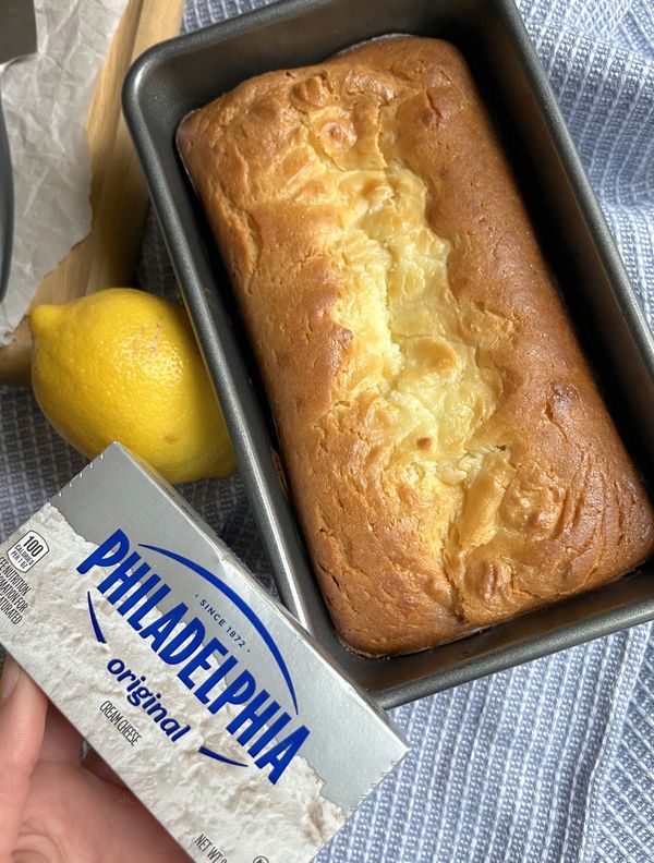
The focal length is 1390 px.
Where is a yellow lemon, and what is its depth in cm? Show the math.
Pixel: (130, 381)
Endpoints: (36, 307), (232, 469)
Size in the image = √((232 − 36)² + (469 − 307)²) = 254 px
Physical size ≈ 8.7 cm
Depth = focal length × physical size / size in the image = 1390 × 8.7 / 254 = 47.6 cm
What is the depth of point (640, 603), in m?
0.441
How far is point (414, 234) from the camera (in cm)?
46.4
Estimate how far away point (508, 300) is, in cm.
45.4
